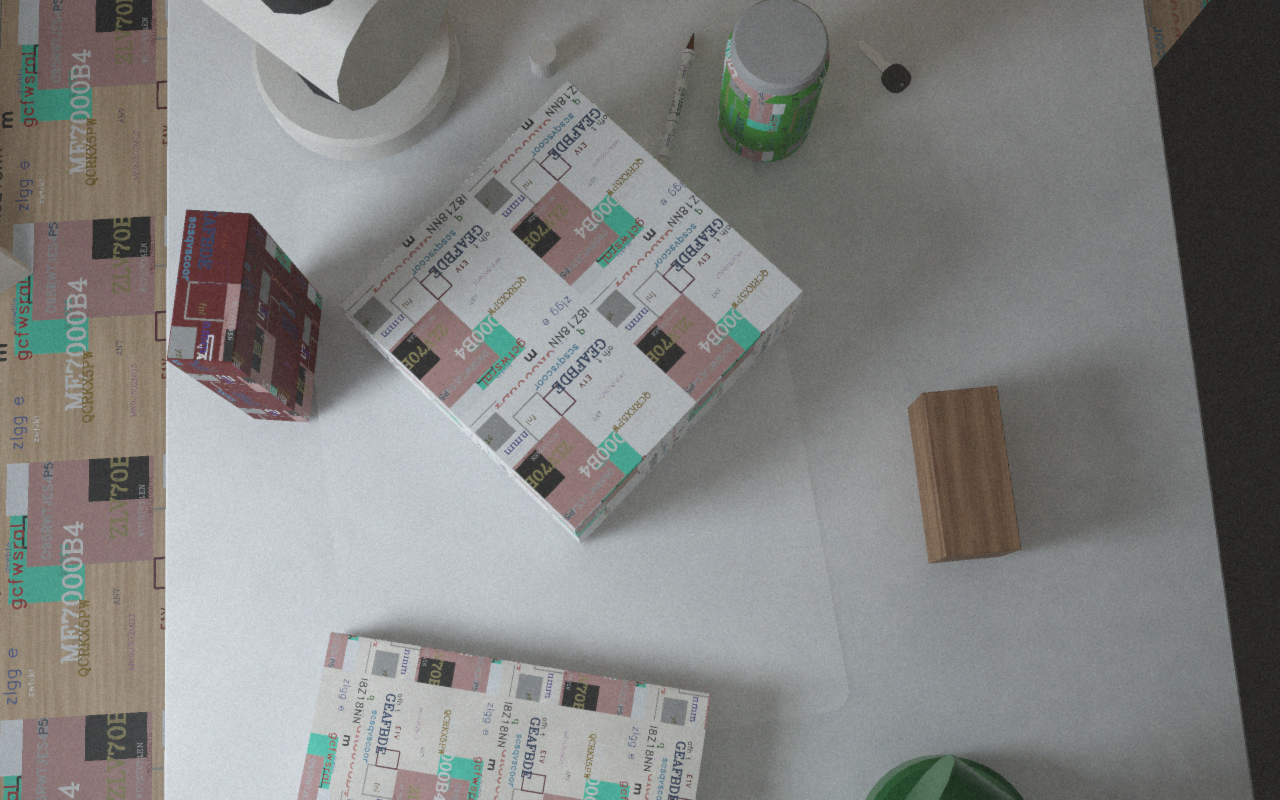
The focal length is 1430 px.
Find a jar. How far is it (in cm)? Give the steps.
Position in the image: (772, 79)
Endpoints: (723, 74), (821, 86)
Apparent span = √((821 - 723)² + (86 - 74)²) = 99 px
True span ≈ 6.2 cm
Distance from the camera = focal length × true span / apparent span = 1430 × 6.2 / 99 = 89.6 cm
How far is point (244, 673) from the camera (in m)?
0.926
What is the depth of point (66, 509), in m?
1.697
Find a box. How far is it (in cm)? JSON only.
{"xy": [244, 317], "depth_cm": 79.6}
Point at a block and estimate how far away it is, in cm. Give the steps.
Position in the image: (963, 475)
Endpoints: (952, 390), (975, 558)
Apparent span = √((975 - 952)² + (558 - 390)²) = 170 px
True span ≈ 10.6 cm
Distance from the camera = focal length × true span / apparent span = 1430 × 10.6 / 170 = 89.2 cm
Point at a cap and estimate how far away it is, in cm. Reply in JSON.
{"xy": [543, 59], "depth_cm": 98.3}
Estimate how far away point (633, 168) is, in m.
0.902
